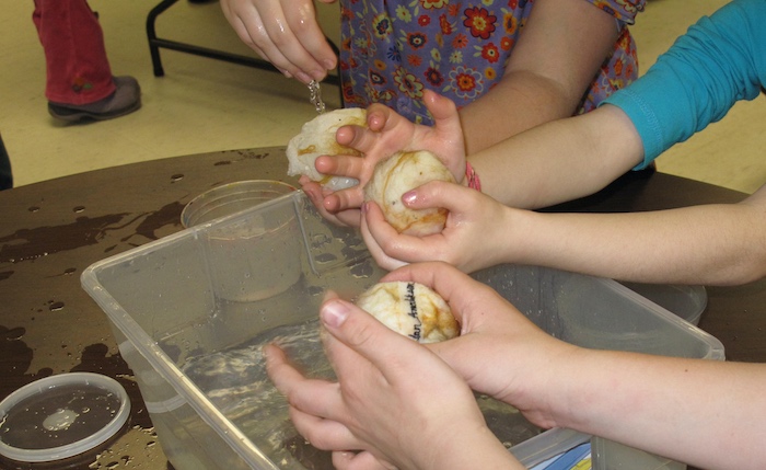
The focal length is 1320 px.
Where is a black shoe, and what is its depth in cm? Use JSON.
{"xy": [103, 106], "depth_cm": 243.5}
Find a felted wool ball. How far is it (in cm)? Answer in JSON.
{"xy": [410, 310], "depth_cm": 87.6}
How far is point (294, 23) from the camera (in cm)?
105.7
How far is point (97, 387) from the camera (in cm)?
98.9
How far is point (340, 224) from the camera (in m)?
1.059
